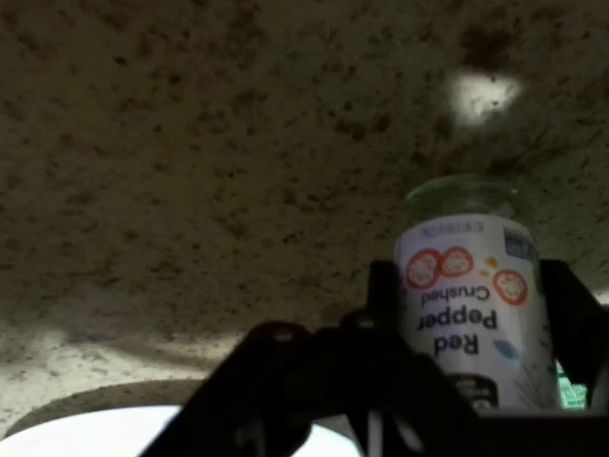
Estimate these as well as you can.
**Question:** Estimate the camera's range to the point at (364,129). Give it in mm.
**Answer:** ~163 mm

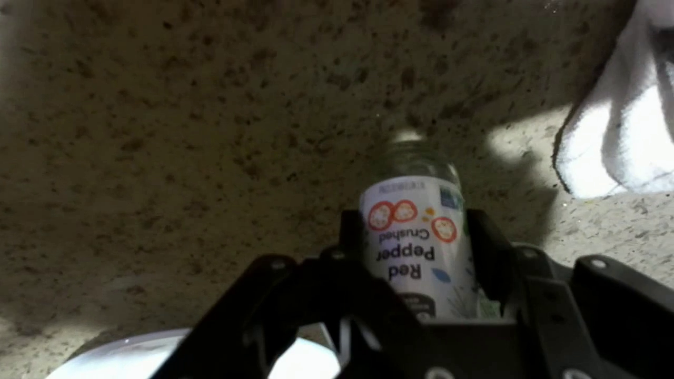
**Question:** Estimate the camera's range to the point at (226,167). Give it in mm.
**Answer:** ~179 mm

